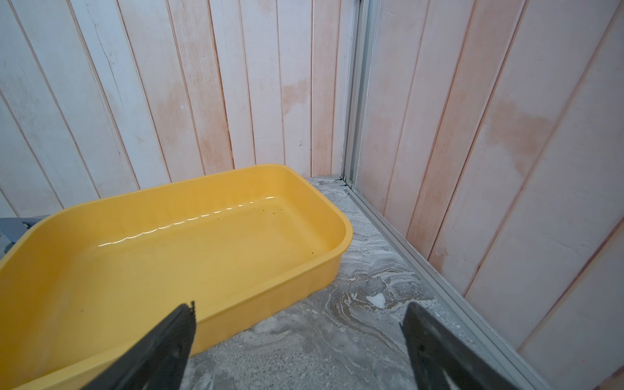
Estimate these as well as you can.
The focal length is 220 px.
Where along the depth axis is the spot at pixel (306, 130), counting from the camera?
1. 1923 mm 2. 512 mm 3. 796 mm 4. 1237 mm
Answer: 2
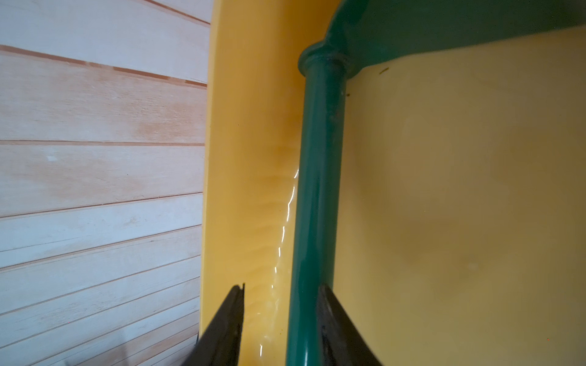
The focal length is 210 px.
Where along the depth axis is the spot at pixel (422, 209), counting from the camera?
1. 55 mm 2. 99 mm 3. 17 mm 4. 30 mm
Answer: 2
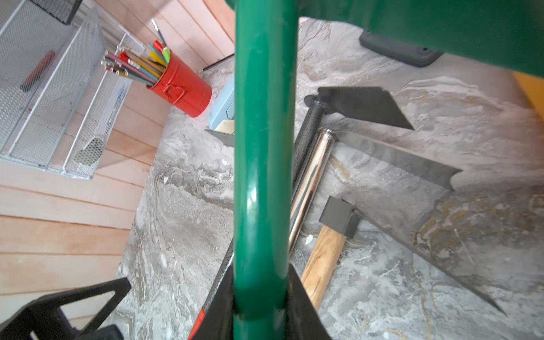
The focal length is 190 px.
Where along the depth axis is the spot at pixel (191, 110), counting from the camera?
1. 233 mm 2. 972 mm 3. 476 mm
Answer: 3
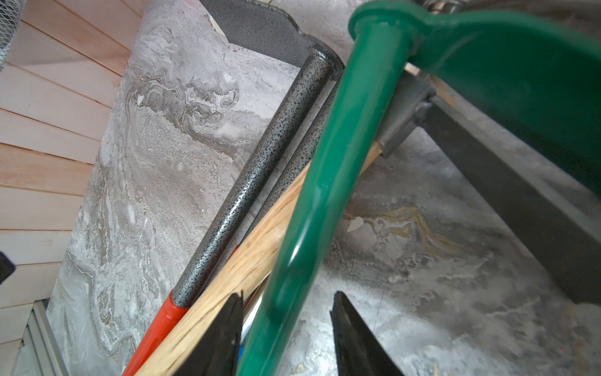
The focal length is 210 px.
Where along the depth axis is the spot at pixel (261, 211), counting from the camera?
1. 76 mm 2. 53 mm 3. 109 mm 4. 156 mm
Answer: 4
